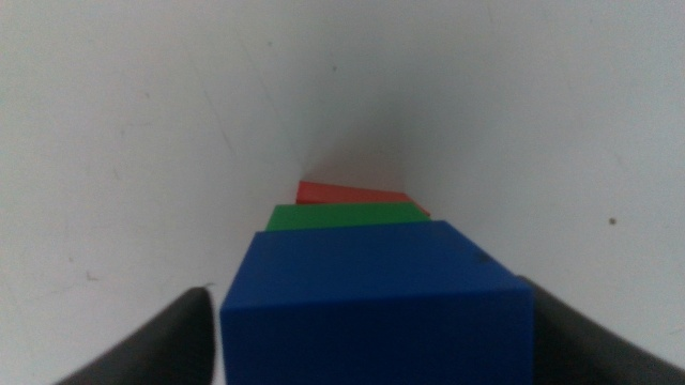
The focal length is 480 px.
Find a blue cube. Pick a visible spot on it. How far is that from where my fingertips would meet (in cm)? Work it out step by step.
Where the fingertips would meet: at (358, 318), depth: about 11.9 cm
Blue cube: at (381, 304), depth: about 9.4 cm
Forward = object depth - fingertip depth = 9.4 - 11.9 = -2.5 cm
Right of the fingertips: about 0.4 cm
Down from the fingertips: about -0.9 cm
Straight-line distance = sqrt(forward^2 + right^2 + down^2) = sqrt((-2.5)^2 + 0.4^2 + (-0.9)^2) = 2.7 cm
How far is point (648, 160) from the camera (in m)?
0.233
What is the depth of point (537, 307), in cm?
10.0
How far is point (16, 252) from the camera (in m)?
0.221
